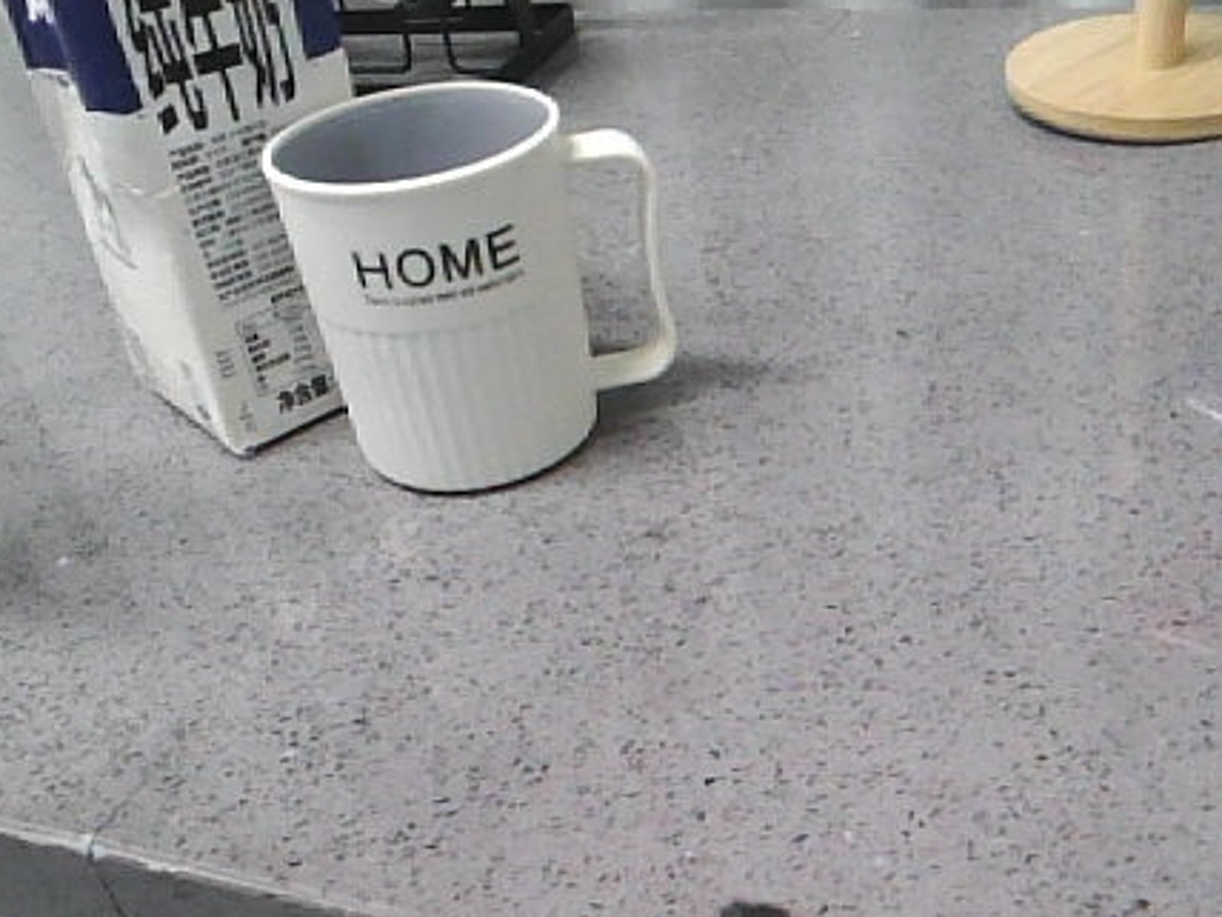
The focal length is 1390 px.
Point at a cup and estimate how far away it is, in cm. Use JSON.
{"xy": [418, 195], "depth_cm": 32.9}
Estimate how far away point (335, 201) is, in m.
0.332
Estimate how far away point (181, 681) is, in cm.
34.7
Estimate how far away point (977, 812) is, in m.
0.283
